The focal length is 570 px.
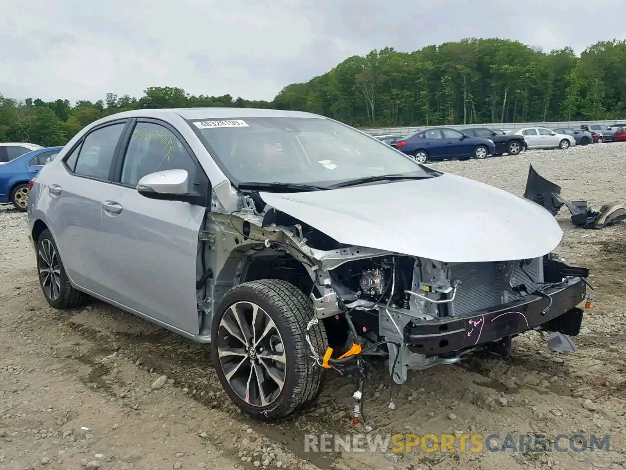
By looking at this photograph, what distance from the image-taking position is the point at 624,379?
3529mm

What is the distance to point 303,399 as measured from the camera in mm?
3035

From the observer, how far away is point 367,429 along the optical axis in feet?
10.2

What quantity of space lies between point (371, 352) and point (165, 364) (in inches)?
73.1

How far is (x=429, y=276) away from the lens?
2.83 metres

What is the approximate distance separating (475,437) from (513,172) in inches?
538

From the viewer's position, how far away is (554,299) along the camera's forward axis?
318 cm

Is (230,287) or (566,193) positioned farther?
(566,193)

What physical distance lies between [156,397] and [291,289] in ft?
4.13

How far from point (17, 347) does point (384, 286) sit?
3379 mm

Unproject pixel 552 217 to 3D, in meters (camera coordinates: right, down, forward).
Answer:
(1.58, -0.12, 3.75)

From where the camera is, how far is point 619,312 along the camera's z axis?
4723mm

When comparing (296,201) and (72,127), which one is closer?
(296,201)

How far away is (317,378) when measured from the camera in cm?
304

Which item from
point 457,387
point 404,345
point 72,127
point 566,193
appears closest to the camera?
point 404,345

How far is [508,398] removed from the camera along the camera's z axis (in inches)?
132

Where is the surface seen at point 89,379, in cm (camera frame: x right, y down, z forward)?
(-157, 101, 398)

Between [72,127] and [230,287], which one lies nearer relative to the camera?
[230,287]

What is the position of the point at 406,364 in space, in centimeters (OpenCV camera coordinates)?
(47, 66, 287)

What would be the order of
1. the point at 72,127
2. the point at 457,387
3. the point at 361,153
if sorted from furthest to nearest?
the point at 72,127 > the point at 361,153 > the point at 457,387

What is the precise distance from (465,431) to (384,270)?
0.99 metres

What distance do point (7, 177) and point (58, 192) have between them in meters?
10.4

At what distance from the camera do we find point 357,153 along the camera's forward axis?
167 inches
